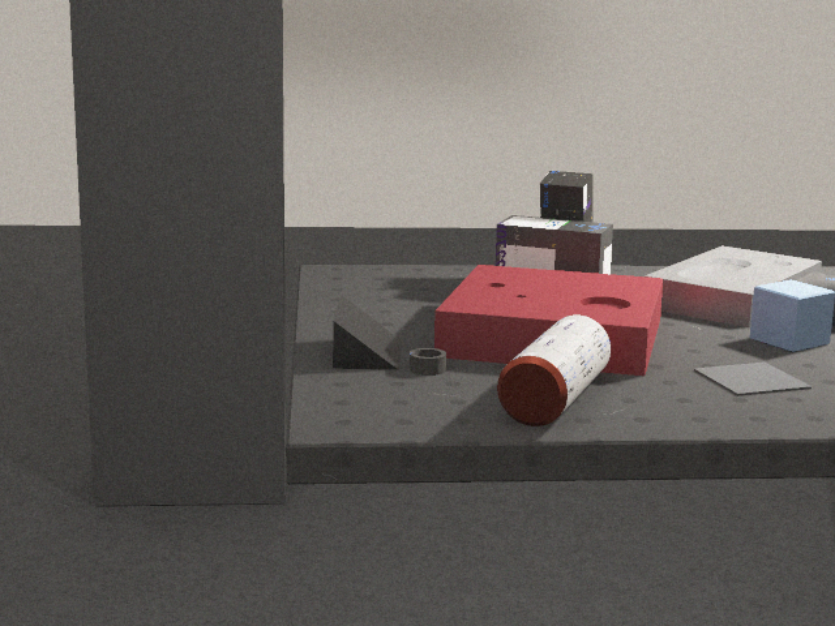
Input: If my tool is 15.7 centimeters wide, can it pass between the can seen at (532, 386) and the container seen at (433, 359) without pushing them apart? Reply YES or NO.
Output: NO.
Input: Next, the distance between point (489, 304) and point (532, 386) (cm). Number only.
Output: 19.6
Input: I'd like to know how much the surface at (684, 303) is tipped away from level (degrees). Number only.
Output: 90
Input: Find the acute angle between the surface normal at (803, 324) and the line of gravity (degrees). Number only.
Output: 90
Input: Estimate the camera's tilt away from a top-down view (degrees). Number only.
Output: 75
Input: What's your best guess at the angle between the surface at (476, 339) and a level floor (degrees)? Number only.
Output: 90
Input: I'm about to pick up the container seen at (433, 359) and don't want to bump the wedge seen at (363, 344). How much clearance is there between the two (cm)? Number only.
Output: 0.9
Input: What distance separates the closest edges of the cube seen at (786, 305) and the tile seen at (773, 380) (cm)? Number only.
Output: 4.9
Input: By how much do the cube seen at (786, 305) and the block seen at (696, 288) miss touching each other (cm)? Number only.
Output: 2.7
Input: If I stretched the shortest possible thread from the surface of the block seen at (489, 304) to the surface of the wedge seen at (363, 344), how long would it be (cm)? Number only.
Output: 2.8
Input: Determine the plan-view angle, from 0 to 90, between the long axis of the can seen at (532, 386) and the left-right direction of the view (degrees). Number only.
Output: 68
